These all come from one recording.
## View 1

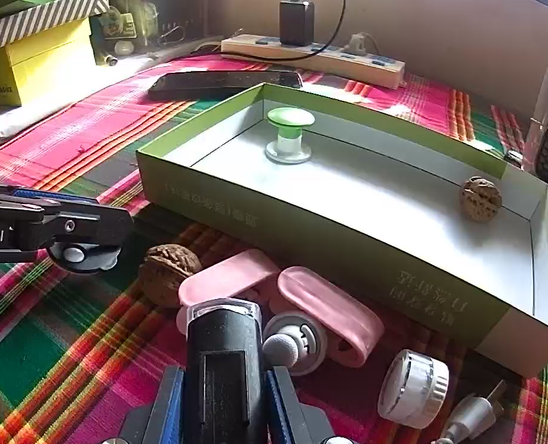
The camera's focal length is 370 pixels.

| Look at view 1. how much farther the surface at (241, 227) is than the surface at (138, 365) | 5.3 centimeters |
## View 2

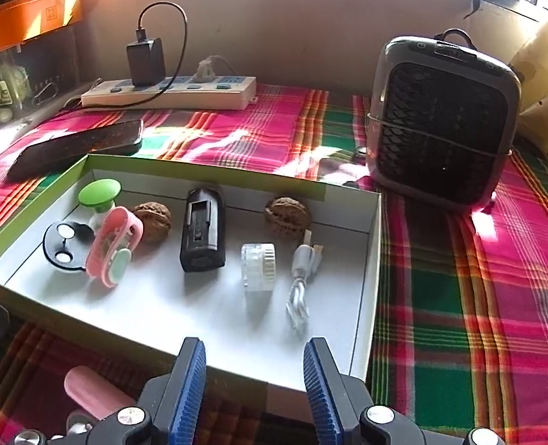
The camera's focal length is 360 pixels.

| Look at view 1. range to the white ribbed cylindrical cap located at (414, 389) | 11.2 centimeters |
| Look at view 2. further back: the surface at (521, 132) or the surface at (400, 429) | the surface at (521, 132) |
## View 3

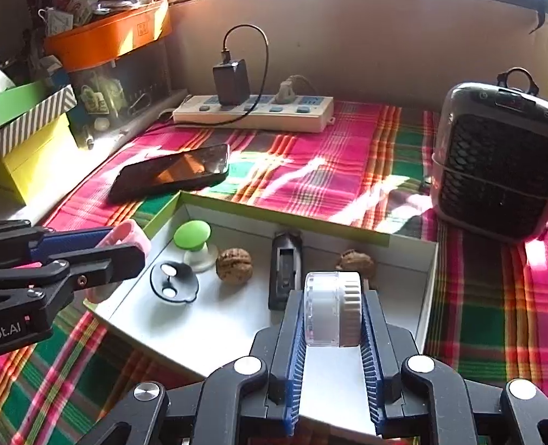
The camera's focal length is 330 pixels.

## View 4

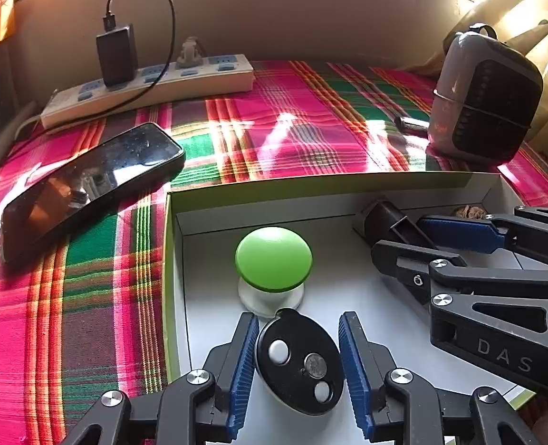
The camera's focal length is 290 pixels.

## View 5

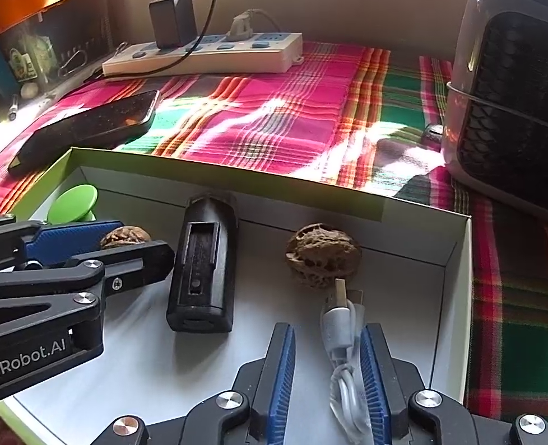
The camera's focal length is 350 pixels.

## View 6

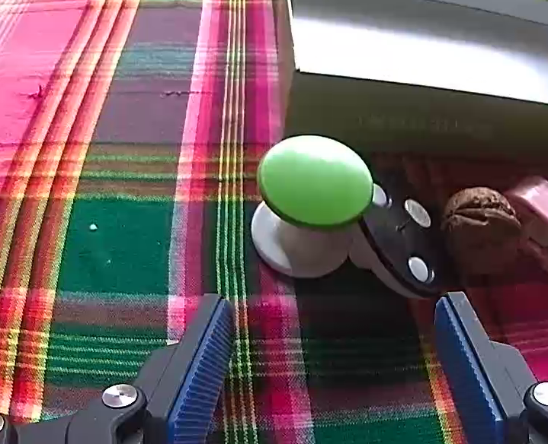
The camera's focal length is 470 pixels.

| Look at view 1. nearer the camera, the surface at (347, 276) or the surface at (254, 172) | the surface at (347, 276) |
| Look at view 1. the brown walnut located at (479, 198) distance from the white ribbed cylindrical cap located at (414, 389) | 15.0 centimeters |
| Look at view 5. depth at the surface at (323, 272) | 13.5 centimeters |
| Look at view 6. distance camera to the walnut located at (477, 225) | 13.8 centimeters |
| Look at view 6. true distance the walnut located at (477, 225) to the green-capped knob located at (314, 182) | 5.4 centimeters |
